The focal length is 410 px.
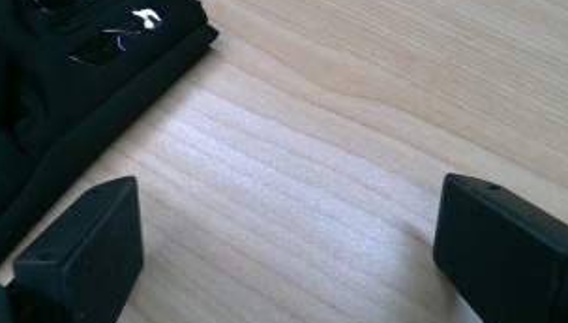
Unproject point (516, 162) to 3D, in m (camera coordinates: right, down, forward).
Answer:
(0.068, 0.000, 0.125)

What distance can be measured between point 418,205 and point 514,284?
46 mm

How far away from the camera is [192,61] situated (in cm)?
13.5

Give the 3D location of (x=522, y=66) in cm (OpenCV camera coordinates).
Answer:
(8.1, -3.2, 14.5)

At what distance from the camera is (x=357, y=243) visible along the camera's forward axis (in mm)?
109

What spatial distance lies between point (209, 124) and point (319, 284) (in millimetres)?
57

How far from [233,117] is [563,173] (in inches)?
3.87

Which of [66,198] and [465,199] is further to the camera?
[66,198]

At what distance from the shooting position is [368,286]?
0.103m

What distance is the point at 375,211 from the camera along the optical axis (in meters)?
0.114

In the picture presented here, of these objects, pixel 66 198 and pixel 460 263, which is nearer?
pixel 460 263

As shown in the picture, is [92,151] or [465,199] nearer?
[465,199]

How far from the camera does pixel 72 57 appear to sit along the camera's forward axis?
123 millimetres

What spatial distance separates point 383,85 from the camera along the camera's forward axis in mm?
137

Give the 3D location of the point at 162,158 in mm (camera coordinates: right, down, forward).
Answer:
(-36, -1, 117)

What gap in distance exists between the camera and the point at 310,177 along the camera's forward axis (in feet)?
0.385

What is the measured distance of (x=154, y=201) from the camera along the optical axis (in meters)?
0.110

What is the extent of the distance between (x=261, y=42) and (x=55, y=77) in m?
0.068

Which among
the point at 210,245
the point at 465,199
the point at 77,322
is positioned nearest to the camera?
the point at 77,322

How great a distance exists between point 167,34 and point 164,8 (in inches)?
0.40

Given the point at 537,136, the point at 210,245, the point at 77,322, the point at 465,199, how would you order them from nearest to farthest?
the point at 77,322 → the point at 465,199 → the point at 210,245 → the point at 537,136

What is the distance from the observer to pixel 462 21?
15.5 centimetres

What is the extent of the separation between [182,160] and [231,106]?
24 millimetres
